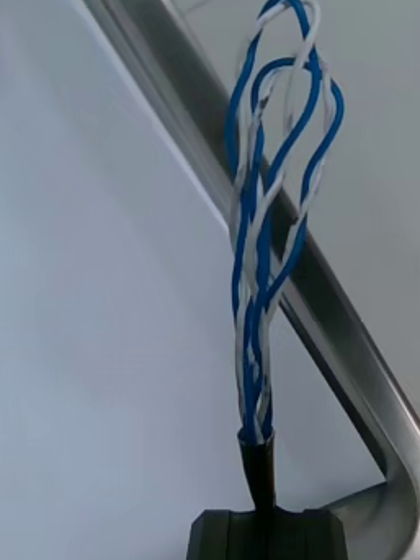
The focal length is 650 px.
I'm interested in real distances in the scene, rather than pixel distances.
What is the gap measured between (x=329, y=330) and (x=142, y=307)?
6.5 centimetres

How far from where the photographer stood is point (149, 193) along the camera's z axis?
0.211m

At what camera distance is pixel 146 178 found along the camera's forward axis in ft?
0.689

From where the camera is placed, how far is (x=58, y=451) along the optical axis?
0.233m

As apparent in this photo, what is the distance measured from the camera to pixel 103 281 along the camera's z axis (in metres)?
0.218

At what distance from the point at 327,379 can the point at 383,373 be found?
0.032 metres

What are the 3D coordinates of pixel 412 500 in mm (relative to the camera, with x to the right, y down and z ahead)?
(64, 69, 204)

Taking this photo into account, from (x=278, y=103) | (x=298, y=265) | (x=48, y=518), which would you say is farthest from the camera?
(x=48, y=518)

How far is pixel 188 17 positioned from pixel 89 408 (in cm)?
13.5

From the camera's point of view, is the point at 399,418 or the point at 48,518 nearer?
the point at 399,418

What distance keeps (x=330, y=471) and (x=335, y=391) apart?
32 millimetres

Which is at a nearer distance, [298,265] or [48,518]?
[298,265]

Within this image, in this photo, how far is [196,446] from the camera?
9.09 inches

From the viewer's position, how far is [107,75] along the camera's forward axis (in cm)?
20.3

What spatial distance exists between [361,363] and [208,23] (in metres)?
0.116

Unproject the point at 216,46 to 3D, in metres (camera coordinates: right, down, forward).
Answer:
(0.002, -0.075, 0.202)

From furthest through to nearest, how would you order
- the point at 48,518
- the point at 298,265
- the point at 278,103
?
the point at 48,518 > the point at 278,103 > the point at 298,265

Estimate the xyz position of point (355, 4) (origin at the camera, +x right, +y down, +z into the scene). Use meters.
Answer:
(0.047, -0.089, 0.197)

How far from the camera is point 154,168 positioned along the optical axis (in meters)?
0.209

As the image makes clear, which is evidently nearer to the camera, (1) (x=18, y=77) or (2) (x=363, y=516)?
(1) (x=18, y=77)

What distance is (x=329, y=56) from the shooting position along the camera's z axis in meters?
0.202

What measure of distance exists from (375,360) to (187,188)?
80 millimetres

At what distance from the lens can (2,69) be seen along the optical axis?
0.667 ft
